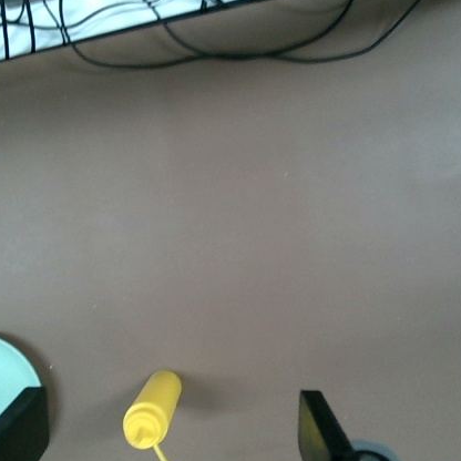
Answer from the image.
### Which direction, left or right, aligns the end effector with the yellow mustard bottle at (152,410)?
left

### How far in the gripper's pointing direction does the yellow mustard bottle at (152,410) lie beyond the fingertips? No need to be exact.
0.27 meters

